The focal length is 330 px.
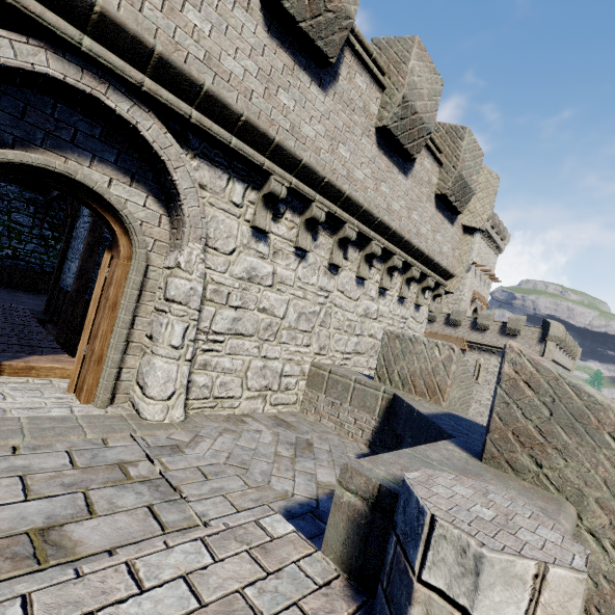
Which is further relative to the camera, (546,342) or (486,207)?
(546,342)

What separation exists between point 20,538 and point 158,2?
16.9 ft

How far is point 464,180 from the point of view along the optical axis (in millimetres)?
8887

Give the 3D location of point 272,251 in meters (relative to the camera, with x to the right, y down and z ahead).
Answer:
(-0.61, -0.97, 5.79)

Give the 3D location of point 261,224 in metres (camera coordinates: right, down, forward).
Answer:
(-0.75, -1.33, 5.35)

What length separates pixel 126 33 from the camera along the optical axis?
3.52 metres

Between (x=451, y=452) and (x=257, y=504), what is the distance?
1.87 meters

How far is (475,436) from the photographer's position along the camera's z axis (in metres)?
3.50

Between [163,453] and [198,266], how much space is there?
7.84ft

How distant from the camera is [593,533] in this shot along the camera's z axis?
6.96ft

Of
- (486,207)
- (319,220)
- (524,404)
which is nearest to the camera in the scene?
(524,404)

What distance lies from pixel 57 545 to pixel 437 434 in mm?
3464

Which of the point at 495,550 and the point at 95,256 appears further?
the point at 95,256

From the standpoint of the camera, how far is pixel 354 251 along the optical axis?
741 cm

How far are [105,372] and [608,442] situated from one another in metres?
5.20

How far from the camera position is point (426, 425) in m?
4.05

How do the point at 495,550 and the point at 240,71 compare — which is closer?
the point at 495,550

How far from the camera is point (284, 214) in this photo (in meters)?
5.86

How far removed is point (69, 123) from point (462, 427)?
586cm

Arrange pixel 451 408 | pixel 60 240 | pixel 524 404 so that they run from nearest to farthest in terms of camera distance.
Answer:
pixel 524 404 < pixel 451 408 < pixel 60 240

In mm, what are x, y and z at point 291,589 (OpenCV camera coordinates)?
(-79, 1368, 1609)

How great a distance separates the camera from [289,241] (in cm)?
603

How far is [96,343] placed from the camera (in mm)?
4493
